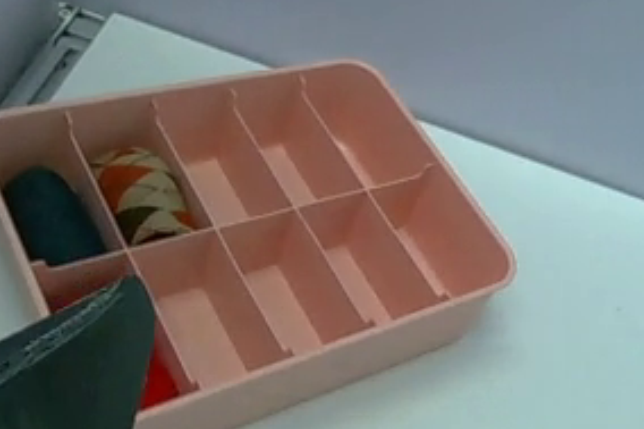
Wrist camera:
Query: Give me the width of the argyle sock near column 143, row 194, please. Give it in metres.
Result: 0.047 m.
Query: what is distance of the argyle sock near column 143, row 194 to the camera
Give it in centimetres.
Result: 58.2 cm.
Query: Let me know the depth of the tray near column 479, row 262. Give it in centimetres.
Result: 64.9 cm.
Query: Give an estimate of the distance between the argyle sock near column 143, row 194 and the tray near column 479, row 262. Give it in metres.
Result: 0.238 m.
